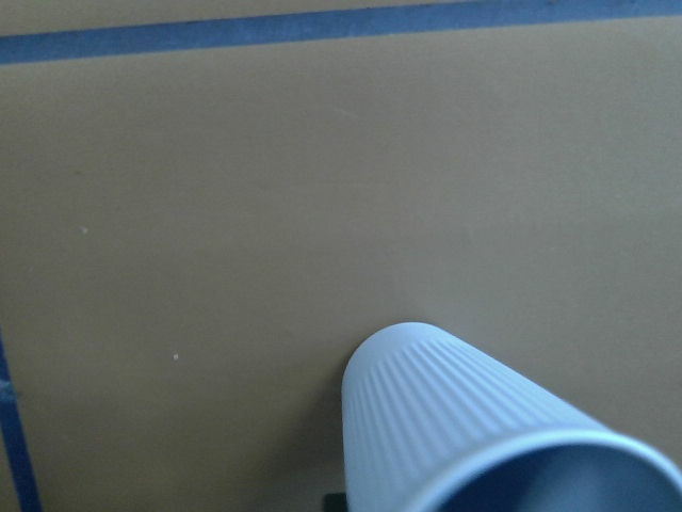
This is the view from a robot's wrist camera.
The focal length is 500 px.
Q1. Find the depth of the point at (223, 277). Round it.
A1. 0.20 m

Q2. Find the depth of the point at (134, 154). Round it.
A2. 0.19 m

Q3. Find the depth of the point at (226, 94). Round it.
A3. 0.18 m

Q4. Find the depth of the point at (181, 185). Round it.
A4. 0.19 m

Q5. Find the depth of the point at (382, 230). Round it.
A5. 0.20 m

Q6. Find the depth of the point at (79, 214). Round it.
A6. 0.19 m

